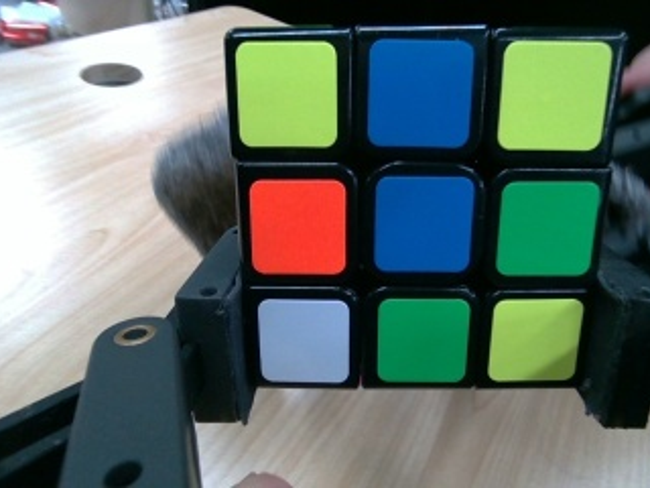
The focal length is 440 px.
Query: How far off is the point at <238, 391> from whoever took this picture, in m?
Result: ~0.079 metres.
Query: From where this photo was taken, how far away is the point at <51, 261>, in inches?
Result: ~9.4 inches.
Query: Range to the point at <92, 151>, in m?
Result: ~0.314 metres.
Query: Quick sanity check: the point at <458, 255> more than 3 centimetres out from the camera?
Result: Yep.
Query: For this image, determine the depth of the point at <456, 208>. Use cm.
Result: ~7.3 centimetres.
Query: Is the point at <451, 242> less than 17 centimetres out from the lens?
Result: Yep.
